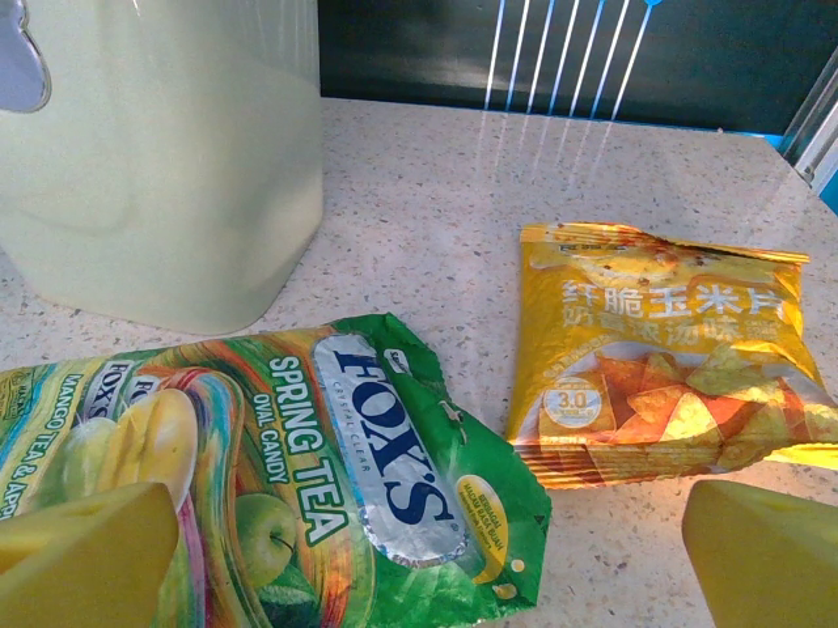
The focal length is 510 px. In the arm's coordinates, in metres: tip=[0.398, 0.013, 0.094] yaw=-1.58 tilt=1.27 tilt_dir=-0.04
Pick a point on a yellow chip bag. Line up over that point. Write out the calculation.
Yellow chip bag: pixel (656, 353)
Where the gripper would land: (409, 609)
Error right in the image ≈ 0.096 m
Error up in the image ≈ 0.092 m
Image right, in the arm's axes = (cos(yaw), sin(yaw)) = (cos(-1.58), sin(-1.58)) = (-0.009, -1.000)
Image up, in the arm's axes = (-sin(yaw), cos(yaw)) = (1.000, -0.009)
Move = error right × image right + error up × image up = 0.096 × (-0.009, -1.000) + 0.092 × (1.000, -0.009) = (0.091, -0.097) m
Goal = tip + move = (0.398, 0.013) + (0.091, -0.097) = (0.489, -0.084) m
Distance to move = √(0.091² + (-0.097)²) = 0.133 m
Lined up to begin with (within 0.02 m)? 0.133 ≥ 0.02, so no
